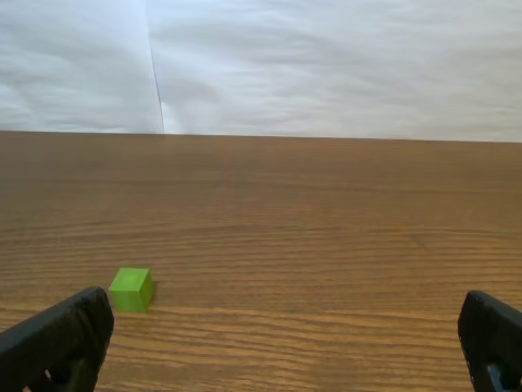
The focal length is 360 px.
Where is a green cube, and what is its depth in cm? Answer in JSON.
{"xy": [132, 289], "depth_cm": 30.3}
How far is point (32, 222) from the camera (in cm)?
41.9
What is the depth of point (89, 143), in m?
0.61
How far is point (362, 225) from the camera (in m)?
0.42
